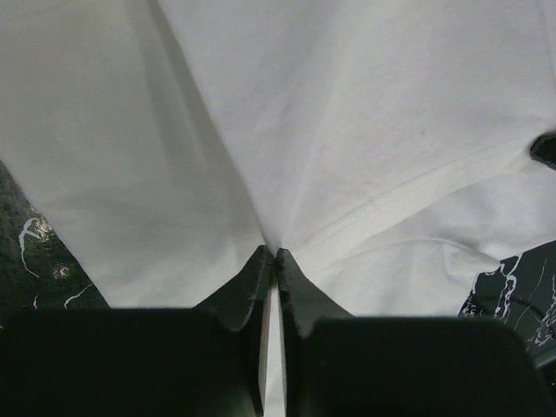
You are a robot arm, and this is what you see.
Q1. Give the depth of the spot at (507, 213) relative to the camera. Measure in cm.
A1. Around 26.3 centimetres

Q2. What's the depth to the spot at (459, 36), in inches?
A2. Around 6.8 inches

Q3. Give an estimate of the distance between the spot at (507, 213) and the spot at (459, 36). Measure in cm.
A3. Around 15.4 centimetres

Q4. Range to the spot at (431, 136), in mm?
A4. Around 185 millimetres

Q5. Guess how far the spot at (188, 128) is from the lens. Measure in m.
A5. Around 0.139 metres

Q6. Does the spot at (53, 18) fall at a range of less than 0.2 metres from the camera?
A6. Yes

